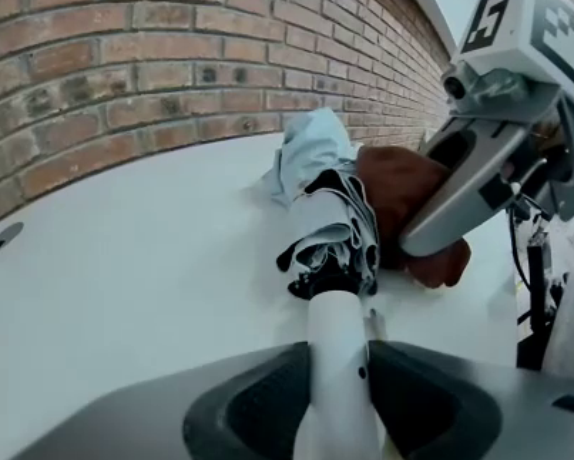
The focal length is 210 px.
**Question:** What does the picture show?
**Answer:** A gripper holds a white rod with bunched fabric at its end, while a second gripper is next to something soft and brown on a white surface.

**Question:** Which lies at the greater depth: the umbrella handle near [341, 416] or the canopy near [341, 224]? Answer in a sentence.
**Answer:** When the umbrella handle near [341, 416] and the canopy near [341, 224] are compared by camera distance, the farther is the canopy.

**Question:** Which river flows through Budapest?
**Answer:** The Danube

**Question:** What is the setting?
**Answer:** It is a white tabletop beside a brick wall.

**Question:** Of the two, pixel [249, 60] and pixel [324, 137], which one is farther back? Answer in a sentence.
**Answer:** Checking pixel [249, 60] against pixel [324, 137], the farther from the camera turns out to be pixel [249, 60].

